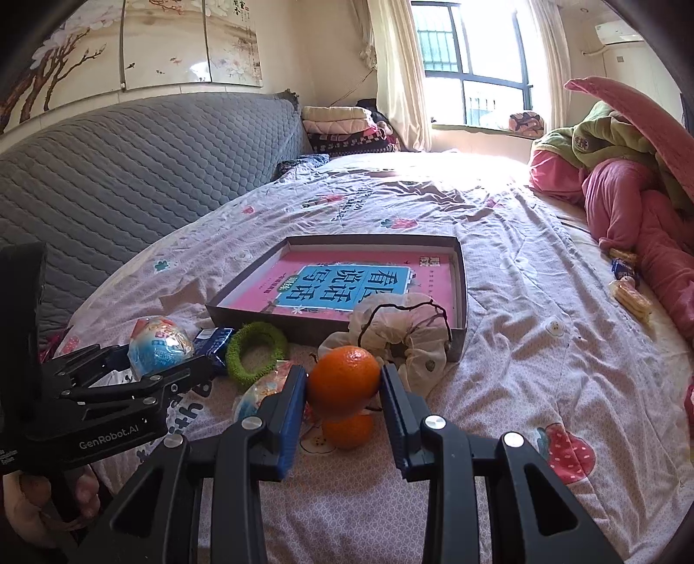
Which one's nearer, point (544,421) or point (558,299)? point (544,421)
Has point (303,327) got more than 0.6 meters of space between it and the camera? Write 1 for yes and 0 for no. 0
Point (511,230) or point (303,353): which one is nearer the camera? point (303,353)
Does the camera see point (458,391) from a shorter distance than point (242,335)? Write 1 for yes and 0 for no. 1
